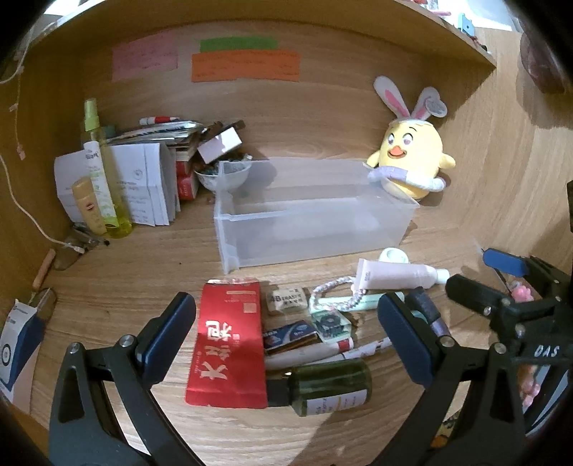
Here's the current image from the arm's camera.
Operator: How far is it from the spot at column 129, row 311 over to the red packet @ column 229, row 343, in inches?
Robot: 5.3 inches.
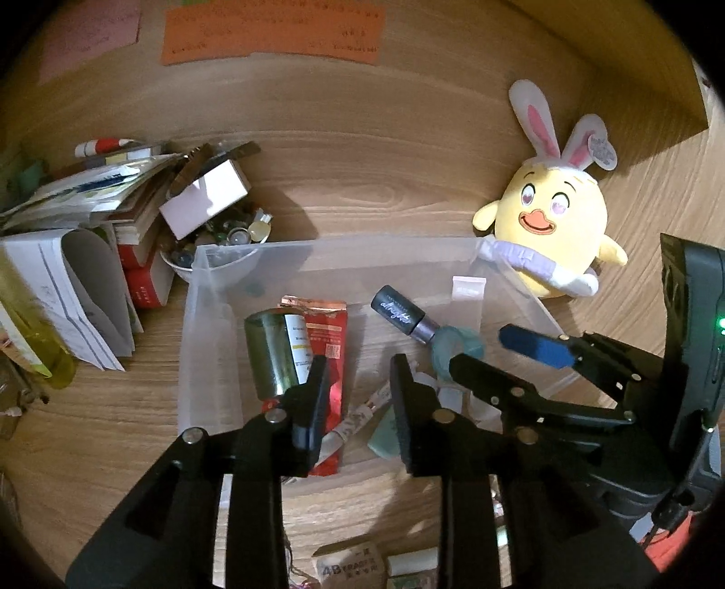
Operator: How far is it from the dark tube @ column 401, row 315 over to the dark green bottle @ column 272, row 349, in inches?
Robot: 4.6 inches.
